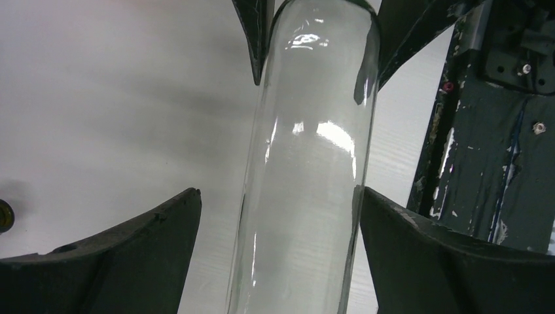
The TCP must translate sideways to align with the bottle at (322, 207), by 0.8 inches right.
